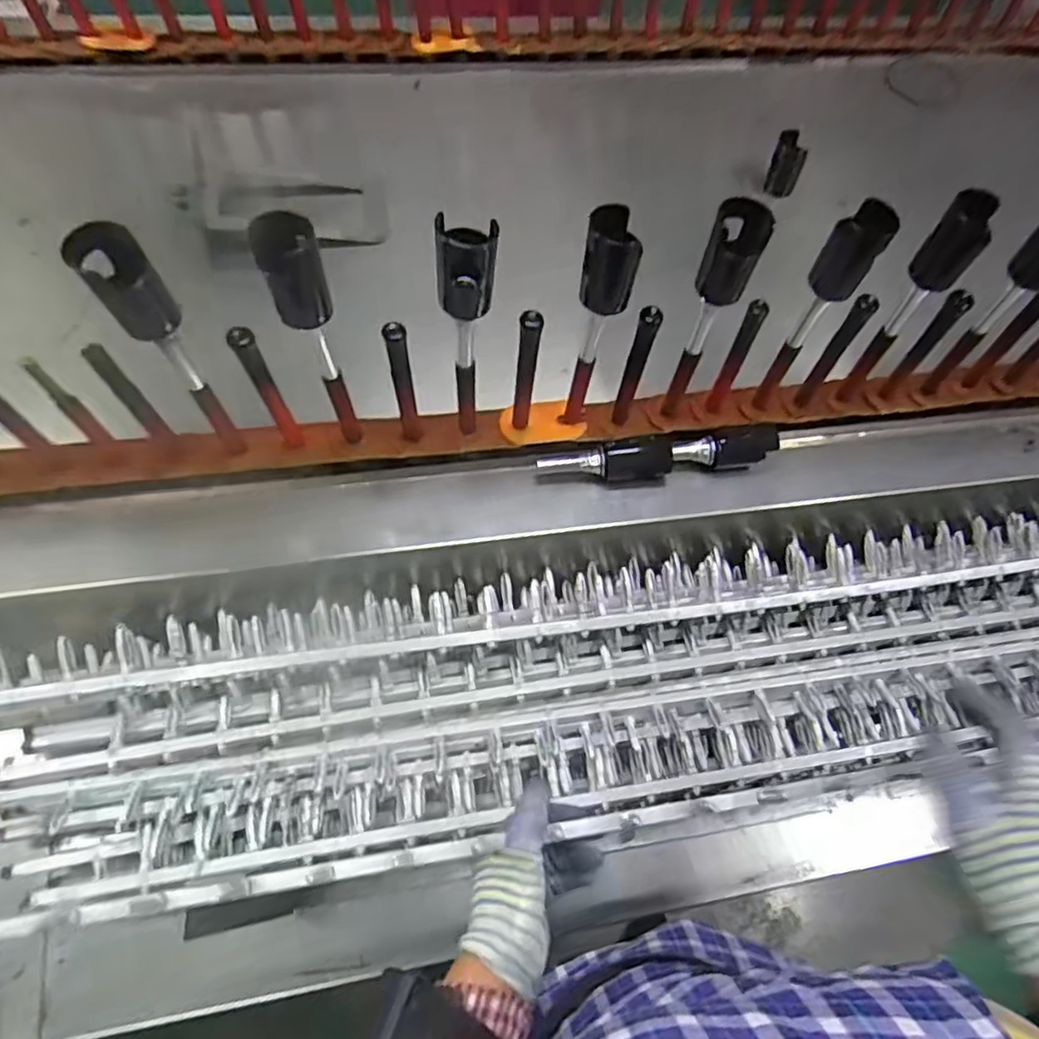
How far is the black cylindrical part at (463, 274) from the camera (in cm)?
47.8
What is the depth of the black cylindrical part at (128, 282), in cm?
44.7
